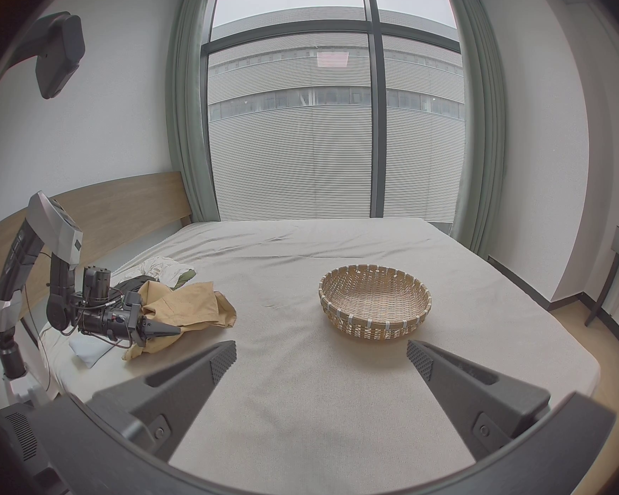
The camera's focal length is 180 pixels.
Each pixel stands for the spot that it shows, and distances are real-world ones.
The segment joining the point at (205, 187) and the point at (319, 261) has a length of 124 cm.
The point at (205, 187) is farther from the camera than the point at (319, 261) by 64 cm.
Measured from the camera, the farther of the point at (382, 268) and the point at (214, 190) is the point at (214, 190).
